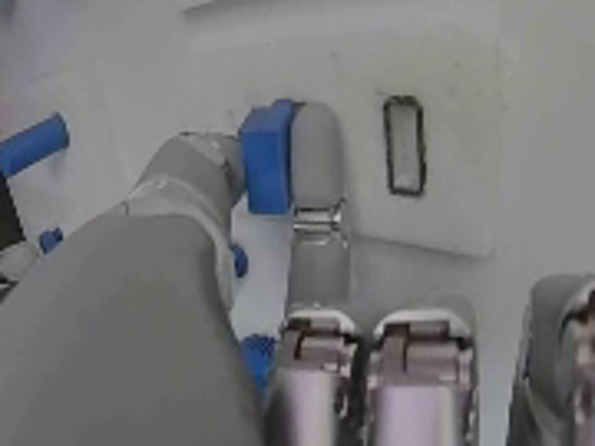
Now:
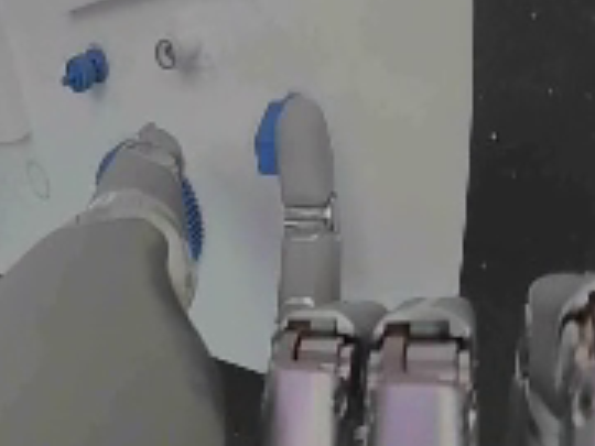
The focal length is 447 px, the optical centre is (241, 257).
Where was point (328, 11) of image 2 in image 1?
[508, 305]
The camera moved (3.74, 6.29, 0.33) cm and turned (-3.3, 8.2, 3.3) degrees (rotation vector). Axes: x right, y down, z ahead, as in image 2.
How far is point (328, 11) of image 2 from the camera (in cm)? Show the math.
Same point in image 1: (508, 305)
Lens distortion: too large to triangulate
Estimated depth ≈ 13.3 cm
